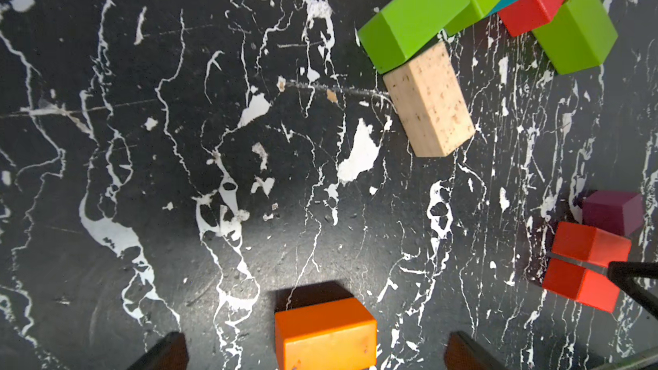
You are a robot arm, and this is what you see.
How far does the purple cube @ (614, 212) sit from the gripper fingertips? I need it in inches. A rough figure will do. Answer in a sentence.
The purple cube @ (614, 212) lies roughly 12 inches from the fingertips.
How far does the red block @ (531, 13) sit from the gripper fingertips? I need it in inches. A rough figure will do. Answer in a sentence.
The red block @ (531, 13) lies roughly 10 inches from the fingertips.
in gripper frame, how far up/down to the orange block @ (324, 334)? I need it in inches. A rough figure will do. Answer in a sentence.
The gripper's vertical error to the orange block @ (324, 334), expressed in its own frame, is 2 inches down.
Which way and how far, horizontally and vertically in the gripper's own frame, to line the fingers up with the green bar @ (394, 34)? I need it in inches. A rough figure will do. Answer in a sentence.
To line the gripper up with the green bar @ (394, 34) in its own frame, it should move 2 inches right and 4 inches up.
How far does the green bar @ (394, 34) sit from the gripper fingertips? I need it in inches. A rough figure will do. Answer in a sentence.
The green bar @ (394, 34) lies roughly 6 inches from the fingertips.
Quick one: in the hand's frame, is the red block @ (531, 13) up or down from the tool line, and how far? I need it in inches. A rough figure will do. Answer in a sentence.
The up/down offset of the red block @ (531, 13) from the tool axis, in the tool frame, is 4 inches up.
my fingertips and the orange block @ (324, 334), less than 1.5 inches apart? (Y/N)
N.
